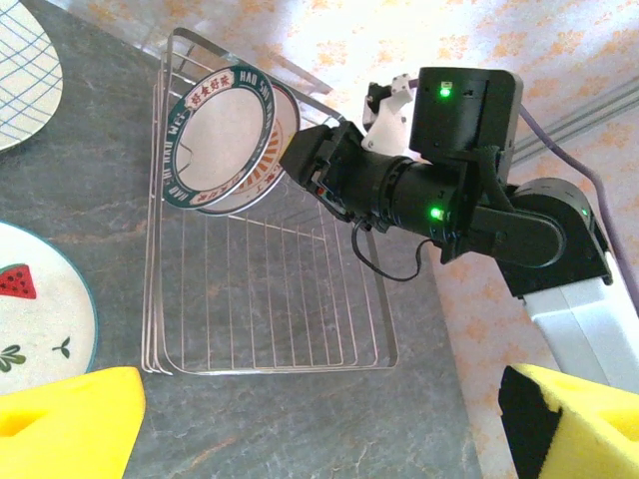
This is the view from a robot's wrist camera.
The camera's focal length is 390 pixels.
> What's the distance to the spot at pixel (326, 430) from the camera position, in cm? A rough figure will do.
52
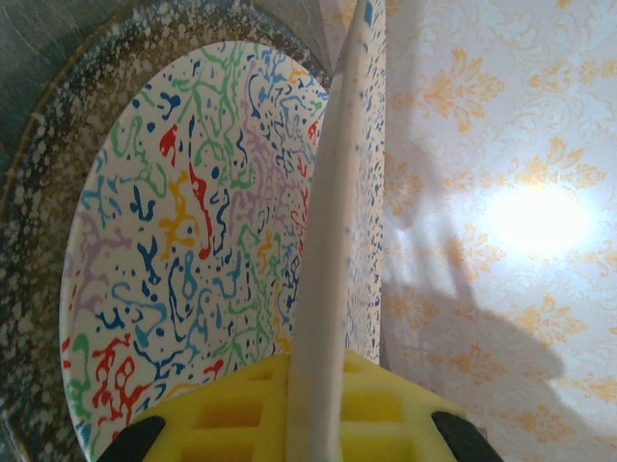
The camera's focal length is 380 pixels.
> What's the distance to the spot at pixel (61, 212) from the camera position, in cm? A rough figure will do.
12
